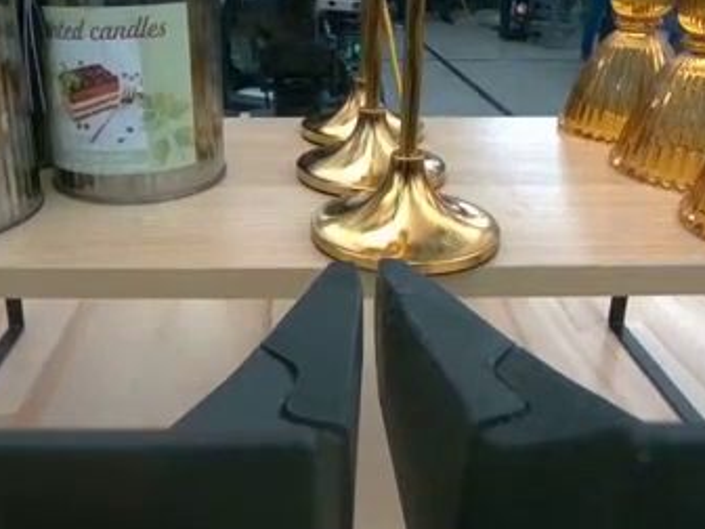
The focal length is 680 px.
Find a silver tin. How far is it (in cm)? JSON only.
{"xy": [135, 147], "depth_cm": 27.4}
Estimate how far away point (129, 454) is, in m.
0.035
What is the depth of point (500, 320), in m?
0.471
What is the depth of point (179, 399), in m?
0.388
